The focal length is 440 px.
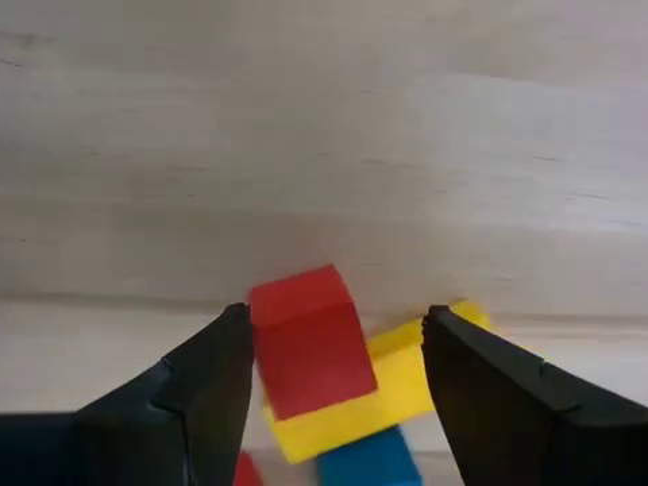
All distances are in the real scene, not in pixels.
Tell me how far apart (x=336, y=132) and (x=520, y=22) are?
0.062 metres

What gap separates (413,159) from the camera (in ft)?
0.450

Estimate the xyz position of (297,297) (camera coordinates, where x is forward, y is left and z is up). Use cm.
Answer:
(12.3, 0.8, -1.5)

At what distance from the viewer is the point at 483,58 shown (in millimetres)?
132

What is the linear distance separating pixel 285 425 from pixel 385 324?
0.047 metres

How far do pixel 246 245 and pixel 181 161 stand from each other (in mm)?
32

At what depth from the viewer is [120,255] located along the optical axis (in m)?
0.132

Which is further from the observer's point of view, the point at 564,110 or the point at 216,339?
the point at 564,110

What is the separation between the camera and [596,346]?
165 mm

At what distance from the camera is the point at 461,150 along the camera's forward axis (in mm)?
138

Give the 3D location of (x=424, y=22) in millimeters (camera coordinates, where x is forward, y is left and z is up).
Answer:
(127, -29, 63)

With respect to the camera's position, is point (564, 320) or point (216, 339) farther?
point (564, 320)

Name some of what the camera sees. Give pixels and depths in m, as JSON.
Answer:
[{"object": "yellow bar", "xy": [404, 382], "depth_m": 0.138}, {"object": "blue block", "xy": [370, 458], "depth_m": 0.140}, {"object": "red cube", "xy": [309, 339], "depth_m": 0.112}]

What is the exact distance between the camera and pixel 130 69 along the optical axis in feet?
0.390

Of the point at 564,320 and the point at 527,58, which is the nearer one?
the point at 527,58

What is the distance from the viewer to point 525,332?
16.0 centimetres

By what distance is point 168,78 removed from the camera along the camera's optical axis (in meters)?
0.121

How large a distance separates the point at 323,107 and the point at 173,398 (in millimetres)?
95
